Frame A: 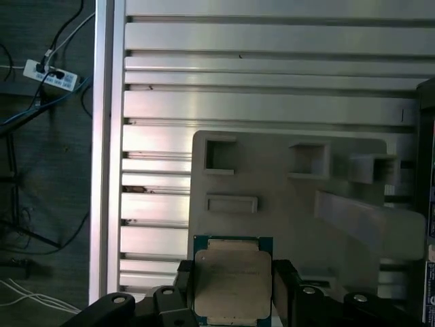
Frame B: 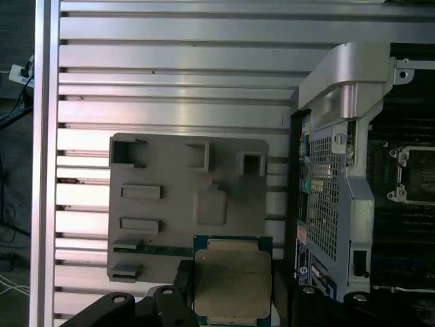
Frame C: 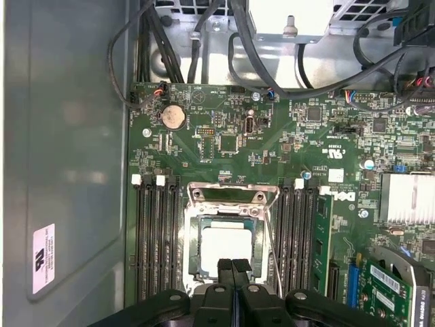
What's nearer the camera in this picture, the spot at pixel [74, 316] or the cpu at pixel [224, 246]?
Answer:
spot at pixel [74, 316]
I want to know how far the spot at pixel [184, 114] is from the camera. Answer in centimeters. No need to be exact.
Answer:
23
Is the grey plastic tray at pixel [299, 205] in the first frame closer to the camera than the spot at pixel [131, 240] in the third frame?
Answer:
no
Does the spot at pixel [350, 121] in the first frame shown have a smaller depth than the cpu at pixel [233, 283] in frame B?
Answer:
no
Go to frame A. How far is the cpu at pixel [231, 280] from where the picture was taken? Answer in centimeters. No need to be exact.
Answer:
15
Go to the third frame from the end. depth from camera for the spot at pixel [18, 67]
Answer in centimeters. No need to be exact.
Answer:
118
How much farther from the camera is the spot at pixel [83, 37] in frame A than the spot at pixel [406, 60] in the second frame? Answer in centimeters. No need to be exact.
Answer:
96
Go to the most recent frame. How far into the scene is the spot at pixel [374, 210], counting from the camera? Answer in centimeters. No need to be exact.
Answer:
24
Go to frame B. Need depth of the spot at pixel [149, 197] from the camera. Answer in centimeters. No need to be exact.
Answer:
36
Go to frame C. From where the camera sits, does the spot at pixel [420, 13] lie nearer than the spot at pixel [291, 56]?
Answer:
yes
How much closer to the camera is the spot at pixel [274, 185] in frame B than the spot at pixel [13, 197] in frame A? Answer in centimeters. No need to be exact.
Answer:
79
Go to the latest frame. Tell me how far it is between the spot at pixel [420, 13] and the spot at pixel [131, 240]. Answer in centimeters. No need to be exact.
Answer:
27
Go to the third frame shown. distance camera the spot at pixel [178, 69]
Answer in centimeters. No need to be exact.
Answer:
25
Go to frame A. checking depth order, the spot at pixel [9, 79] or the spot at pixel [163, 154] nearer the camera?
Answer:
spot at pixel [163, 154]
